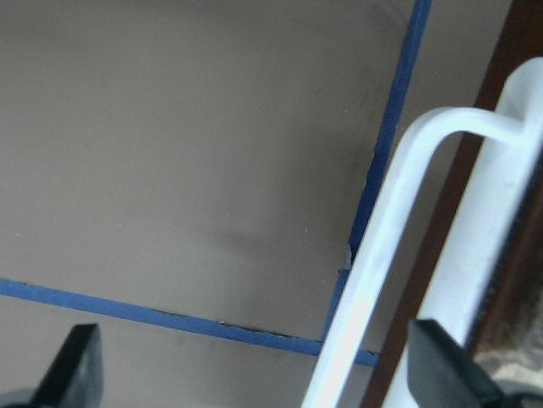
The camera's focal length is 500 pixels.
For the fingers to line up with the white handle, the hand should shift 8.2 cm right.
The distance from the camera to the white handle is 15.5 cm.
